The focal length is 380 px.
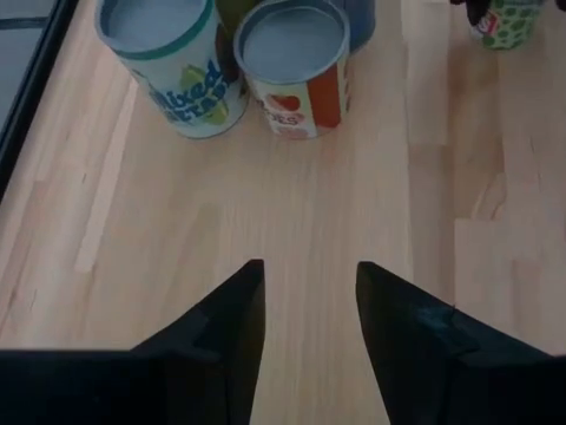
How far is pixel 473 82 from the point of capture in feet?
1.327

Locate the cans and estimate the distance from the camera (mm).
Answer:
[293, 65], 208 mm

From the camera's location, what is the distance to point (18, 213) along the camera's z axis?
46.0cm

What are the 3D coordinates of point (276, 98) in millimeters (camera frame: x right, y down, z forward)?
(-4, -64, 215)

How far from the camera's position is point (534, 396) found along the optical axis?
0.044 meters

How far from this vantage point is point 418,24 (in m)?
0.442

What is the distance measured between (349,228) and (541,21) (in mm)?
376

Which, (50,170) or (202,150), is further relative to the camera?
(50,170)

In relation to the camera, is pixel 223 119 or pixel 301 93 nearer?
pixel 301 93

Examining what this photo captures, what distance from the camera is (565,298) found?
32.1 centimetres

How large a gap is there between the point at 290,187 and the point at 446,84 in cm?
26.9

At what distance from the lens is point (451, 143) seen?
38.6 cm

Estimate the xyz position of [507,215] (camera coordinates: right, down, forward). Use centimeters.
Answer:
(20.9, 0.3, 35.2)

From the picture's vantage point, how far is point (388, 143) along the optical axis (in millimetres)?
238

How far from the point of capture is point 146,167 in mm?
266

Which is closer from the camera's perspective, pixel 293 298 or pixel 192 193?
pixel 293 298

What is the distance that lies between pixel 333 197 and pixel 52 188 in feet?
1.272
